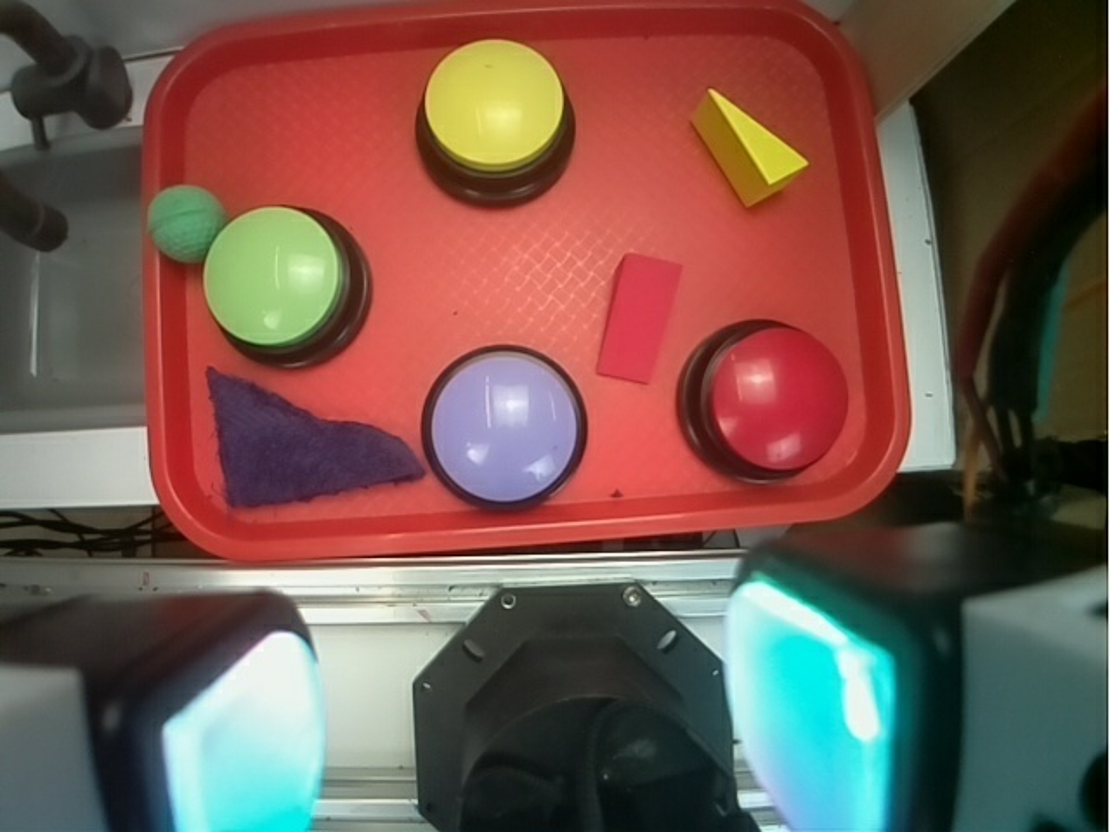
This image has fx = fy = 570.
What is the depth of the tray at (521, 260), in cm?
32.9
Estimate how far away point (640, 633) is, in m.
0.29
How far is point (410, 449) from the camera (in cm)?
32.3
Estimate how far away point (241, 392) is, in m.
0.32
